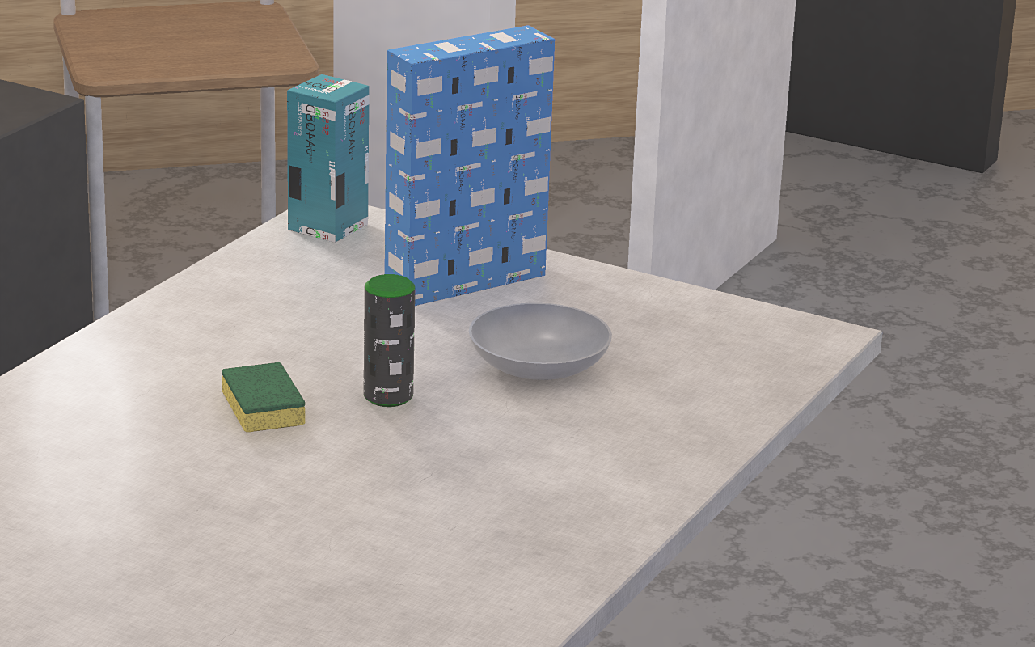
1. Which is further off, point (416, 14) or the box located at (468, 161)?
point (416, 14)
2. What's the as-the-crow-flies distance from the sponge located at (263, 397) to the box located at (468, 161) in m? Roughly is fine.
0.4 m
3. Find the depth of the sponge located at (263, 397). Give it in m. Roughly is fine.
2.7 m
